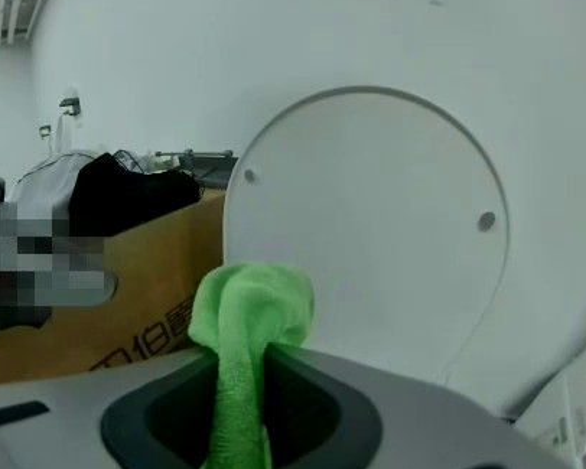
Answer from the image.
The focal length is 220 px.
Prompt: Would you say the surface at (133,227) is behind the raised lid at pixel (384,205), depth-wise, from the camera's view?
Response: yes

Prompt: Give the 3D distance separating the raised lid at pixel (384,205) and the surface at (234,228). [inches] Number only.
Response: 8.0

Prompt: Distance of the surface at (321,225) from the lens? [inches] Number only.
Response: 10.3

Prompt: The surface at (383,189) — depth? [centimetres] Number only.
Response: 22.3

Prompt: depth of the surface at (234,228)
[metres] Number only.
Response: 0.316

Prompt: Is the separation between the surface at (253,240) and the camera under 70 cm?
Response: yes

